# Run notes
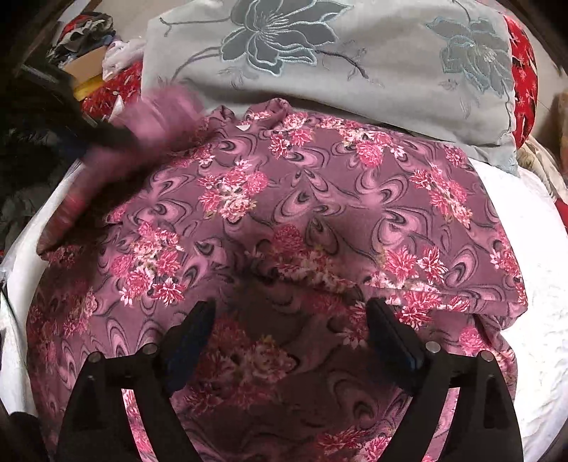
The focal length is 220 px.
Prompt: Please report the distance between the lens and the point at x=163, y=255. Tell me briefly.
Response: 132 millimeters from the camera.

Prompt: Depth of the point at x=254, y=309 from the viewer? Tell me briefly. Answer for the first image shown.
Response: Roughly 111 millimeters from the viewpoint.

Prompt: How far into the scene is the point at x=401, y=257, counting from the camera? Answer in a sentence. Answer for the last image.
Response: I'd estimate 120 millimeters.

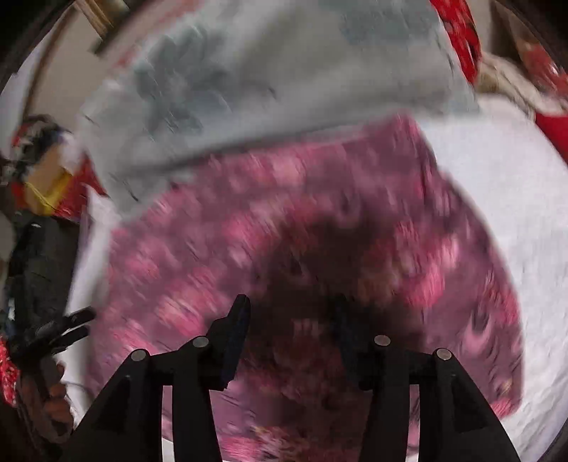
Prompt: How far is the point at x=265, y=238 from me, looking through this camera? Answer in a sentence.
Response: It's about 165 millimeters away.

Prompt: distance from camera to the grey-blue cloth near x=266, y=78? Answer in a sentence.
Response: It's roughly 179 millimeters from the lens.

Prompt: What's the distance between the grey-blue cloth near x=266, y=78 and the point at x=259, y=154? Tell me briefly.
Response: Looks like 86 millimeters.

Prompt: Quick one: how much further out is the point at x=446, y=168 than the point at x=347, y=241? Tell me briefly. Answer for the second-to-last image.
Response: About 23 millimeters further away.

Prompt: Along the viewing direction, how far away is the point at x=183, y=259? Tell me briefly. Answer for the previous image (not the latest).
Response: Approximately 130 millimeters.

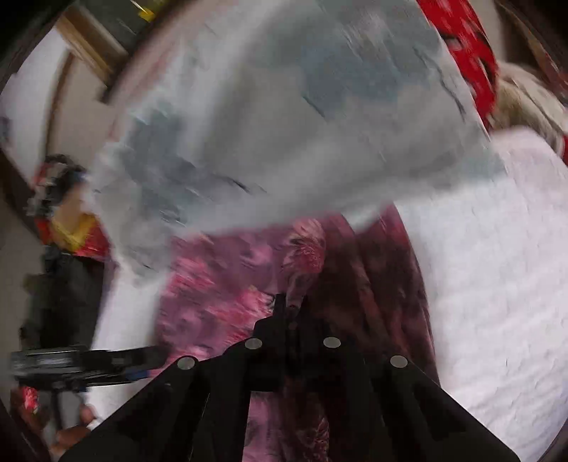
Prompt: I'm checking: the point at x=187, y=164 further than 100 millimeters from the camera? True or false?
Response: True

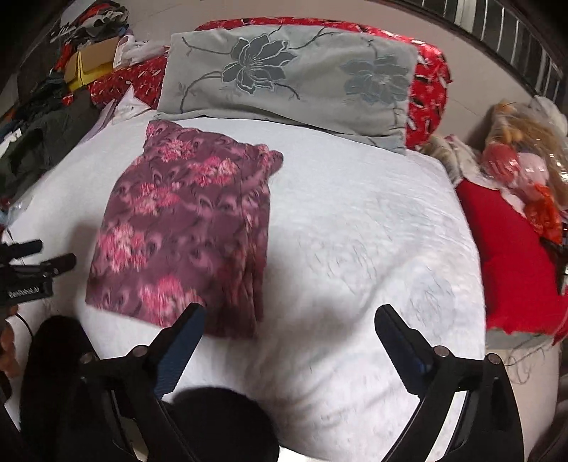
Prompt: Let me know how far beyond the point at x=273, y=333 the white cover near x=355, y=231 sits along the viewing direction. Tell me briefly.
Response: 74 millimeters behind.

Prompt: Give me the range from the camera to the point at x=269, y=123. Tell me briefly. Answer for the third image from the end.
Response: 211 millimeters from the camera.

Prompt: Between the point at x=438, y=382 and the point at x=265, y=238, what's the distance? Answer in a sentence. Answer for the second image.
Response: It comes to 143 millimeters.

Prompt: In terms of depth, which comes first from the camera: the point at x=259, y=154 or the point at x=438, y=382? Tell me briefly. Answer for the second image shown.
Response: The point at x=438, y=382, by the look of it.

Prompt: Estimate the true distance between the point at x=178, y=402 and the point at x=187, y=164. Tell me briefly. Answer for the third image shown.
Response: Around 217 millimeters, point to point.

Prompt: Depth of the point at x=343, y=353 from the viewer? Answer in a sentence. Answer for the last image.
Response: I'd estimate 188 millimeters.

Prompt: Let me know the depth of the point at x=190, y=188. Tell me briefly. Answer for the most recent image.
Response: About 233 millimeters from the camera.

